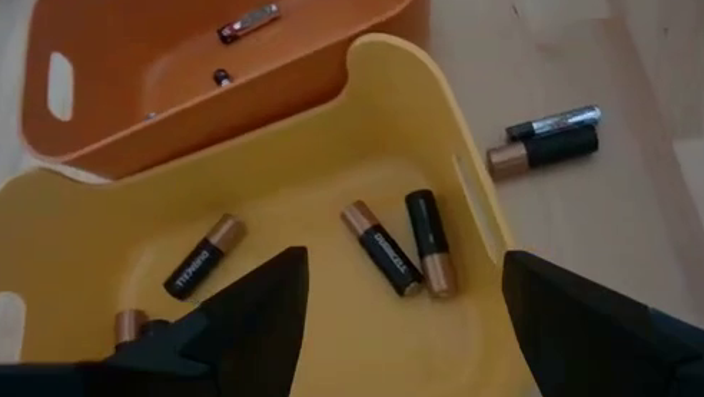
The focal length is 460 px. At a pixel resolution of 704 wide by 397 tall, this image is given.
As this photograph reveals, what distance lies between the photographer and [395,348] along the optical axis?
0.671 ft

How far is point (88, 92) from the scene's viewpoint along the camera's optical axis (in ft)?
0.865

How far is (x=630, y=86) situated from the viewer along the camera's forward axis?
222 millimetres

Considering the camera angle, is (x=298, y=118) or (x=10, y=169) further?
(x=10, y=169)

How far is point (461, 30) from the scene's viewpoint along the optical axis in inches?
10.38

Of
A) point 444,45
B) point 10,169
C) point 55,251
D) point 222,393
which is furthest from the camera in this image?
point 10,169

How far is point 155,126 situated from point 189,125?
14 mm

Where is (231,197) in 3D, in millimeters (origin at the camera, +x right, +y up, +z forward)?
(-63, 1, 243)

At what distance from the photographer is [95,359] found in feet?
0.757

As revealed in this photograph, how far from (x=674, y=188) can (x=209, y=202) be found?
0.221 metres

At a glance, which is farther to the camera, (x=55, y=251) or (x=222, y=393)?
(x=55, y=251)

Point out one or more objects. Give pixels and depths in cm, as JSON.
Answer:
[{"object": "orange tray", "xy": [118, 83], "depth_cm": 29.0}, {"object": "yellow tray", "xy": [332, 112], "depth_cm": 20.7}]

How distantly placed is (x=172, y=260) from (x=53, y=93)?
115 mm

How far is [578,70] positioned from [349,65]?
0.413 ft

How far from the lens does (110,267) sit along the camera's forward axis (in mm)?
252

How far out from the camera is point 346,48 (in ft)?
0.608

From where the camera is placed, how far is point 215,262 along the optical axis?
0.238 m

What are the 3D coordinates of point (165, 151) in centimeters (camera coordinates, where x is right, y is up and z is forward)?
(-8.4, 2.1, 21.1)
